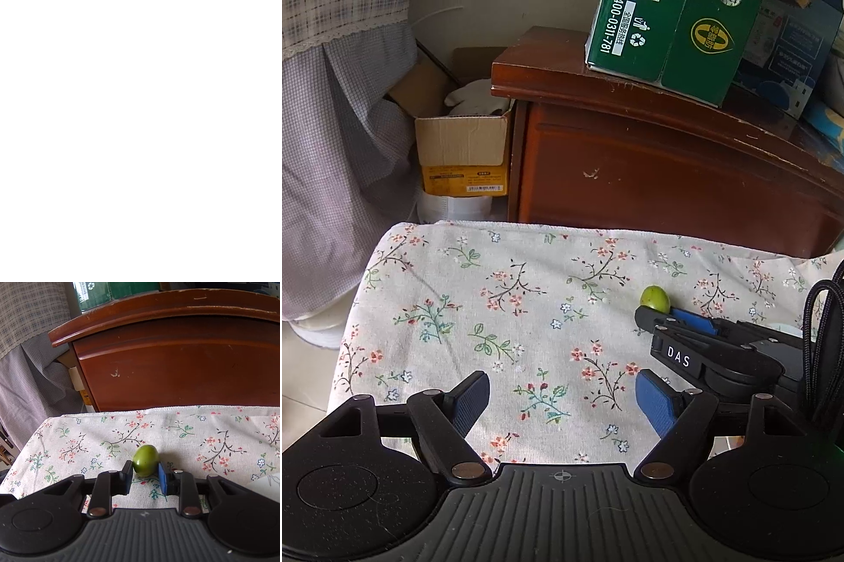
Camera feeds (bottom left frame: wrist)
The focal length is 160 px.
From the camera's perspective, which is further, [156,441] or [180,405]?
[180,405]

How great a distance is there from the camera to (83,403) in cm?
48.5

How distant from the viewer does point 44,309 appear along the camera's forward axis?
0.33 m

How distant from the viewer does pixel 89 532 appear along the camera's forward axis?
43 mm

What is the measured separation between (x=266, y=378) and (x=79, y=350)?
0.27m

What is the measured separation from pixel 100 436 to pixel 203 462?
14.6 centimetres

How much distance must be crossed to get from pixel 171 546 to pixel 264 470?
0.486ft

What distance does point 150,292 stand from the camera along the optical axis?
0.417ft

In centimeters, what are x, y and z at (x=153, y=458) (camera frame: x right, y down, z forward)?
(1.2, 3.3, 14.0)

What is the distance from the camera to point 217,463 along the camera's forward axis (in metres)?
0.15

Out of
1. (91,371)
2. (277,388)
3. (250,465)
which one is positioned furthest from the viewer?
(91,371)

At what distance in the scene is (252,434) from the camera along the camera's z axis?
163 millimetres

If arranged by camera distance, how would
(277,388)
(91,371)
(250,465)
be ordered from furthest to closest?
(91,371) > (277,388) > (250,465)

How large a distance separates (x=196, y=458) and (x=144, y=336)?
0.506 feet

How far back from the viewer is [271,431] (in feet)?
0.52

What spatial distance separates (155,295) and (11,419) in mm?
554

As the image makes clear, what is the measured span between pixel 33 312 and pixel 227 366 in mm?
494

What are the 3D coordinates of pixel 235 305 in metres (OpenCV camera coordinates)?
(0.093, -0.117, 0.105)

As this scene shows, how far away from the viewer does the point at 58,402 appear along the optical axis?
43.9cm

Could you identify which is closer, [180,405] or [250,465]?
[250,465]

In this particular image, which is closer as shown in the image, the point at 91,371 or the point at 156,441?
the point at 156,441

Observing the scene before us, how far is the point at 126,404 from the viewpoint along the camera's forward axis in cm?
25.5

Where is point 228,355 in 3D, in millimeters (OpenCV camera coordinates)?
(105, -80, 158)
